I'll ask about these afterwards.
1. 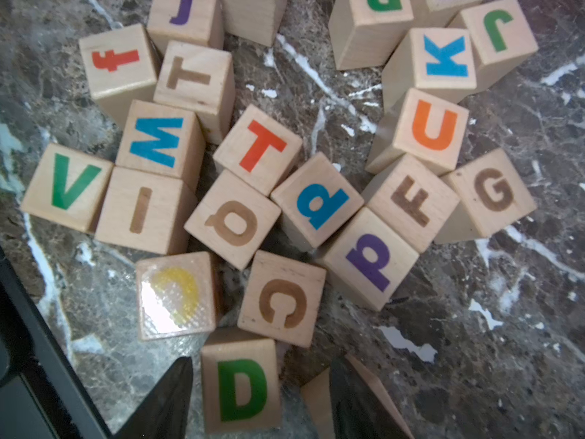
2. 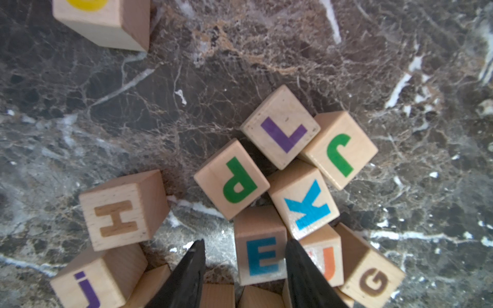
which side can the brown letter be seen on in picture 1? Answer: right
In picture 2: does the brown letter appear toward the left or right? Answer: left
